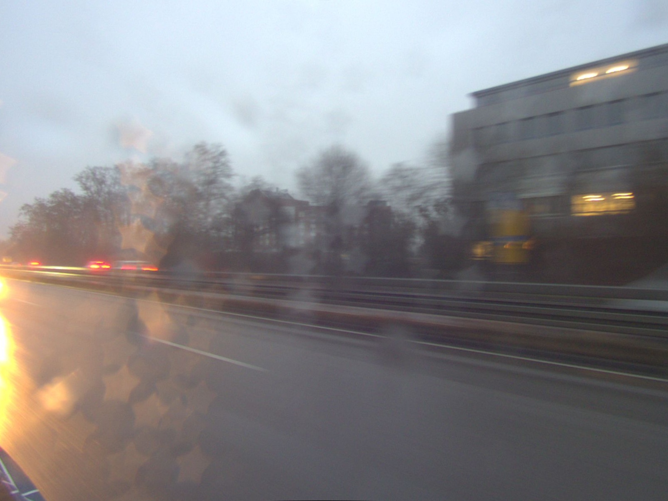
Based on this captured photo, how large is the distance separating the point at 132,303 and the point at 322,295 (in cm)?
858

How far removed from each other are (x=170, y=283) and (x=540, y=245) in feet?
76.7

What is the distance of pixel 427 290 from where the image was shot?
30.6 ft

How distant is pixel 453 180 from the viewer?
29.9 meters

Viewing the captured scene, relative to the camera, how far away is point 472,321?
8976 mm

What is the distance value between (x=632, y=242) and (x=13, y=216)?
1081 inches

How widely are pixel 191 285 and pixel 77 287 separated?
1262cm

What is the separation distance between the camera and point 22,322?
32.9ft

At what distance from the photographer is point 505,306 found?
7997 mm

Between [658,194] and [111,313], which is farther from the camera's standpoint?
[658,194]

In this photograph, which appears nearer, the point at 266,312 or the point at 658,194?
the point at 266,312

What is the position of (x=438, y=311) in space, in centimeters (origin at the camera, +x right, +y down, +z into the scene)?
(222, 126, 887)

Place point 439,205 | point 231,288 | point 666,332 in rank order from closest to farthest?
point 666,332 < point 231,288 < point 439,205

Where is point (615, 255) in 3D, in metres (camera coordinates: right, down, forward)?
(15.54, 0.26, 23.27)

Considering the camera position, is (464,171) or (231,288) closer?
(231,288)

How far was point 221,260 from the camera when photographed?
44.8 metres

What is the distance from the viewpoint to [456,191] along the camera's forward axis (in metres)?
30.0

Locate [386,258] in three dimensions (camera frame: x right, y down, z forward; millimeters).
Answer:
(4050, 612, 32238)

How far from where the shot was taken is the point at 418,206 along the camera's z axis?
31014mm

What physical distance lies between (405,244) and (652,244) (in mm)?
16818

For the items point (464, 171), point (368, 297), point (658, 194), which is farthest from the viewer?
point (464, 171)

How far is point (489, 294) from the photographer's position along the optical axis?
842 cm

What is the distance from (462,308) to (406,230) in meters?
21.0
